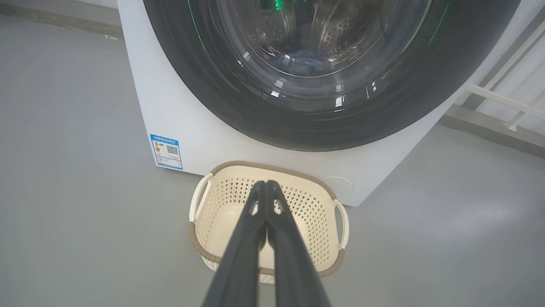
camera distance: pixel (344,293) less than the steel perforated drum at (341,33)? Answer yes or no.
No
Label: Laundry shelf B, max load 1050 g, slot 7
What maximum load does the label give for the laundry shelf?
The label gives a maximum load of 1050 g.
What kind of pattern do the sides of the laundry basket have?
The basket's sides are covered in rows of small holes.
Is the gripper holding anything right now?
No, its jaws don't appear to be holding anything; they are just in front of the basket.
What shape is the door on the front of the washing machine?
Round
